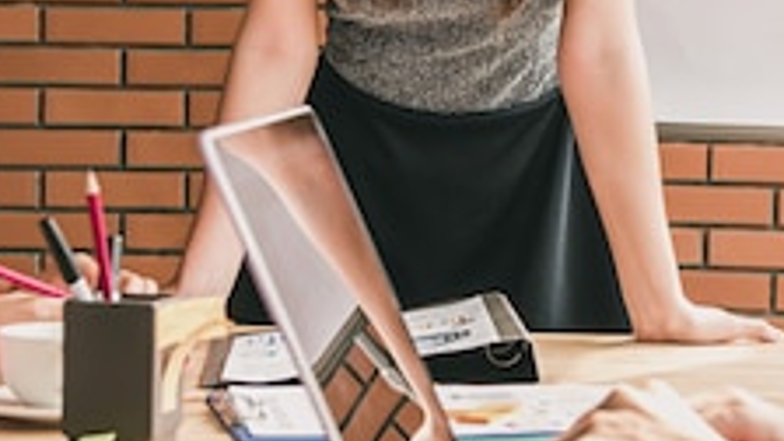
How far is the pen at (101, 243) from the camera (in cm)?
158.5
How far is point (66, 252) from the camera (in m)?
1.56
